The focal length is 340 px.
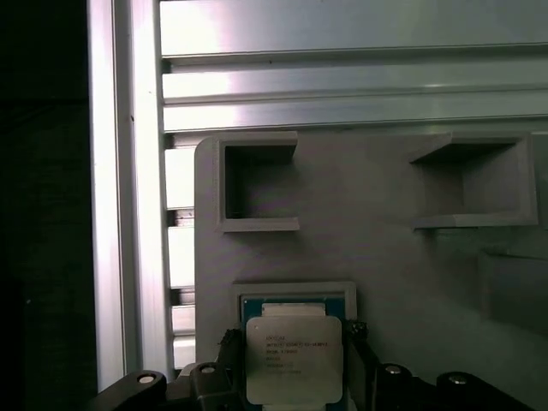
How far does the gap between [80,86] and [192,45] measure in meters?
1.011

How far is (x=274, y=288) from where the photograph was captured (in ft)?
0.509

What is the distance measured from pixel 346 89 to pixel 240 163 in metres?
0.071

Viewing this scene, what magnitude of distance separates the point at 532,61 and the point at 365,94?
9.5 centimetres

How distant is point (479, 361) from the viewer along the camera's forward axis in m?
0.167

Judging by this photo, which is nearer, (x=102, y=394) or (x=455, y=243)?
(x=102, y=394)

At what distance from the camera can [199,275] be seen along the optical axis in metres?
0.166

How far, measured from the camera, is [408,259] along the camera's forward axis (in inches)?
6.64

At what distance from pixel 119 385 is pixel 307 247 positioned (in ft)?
0.325

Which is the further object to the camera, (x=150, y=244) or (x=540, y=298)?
(x=150, y=244)

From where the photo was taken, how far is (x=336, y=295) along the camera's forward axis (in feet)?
0.507

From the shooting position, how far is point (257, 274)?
167mm

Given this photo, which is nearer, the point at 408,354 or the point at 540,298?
the point at 540,298

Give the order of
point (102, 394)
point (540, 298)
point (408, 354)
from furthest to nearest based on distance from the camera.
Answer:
1. point (408, 354)
2. point (540, 298)
3. point (102, 394)

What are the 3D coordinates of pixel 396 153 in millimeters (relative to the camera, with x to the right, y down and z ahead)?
(63, -29, 171)

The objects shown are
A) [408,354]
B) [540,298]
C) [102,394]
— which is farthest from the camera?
[408,354]

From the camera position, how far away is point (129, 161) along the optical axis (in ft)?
0.572

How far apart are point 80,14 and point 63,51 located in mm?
125

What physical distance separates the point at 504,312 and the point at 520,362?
3.6 centimetres

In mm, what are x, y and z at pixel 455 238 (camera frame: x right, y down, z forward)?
(92, 14, 170)

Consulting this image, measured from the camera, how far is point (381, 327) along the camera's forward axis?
0.167m

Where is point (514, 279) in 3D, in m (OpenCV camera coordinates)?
(0.107, 0.031, 0.148)

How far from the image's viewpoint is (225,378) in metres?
0.105
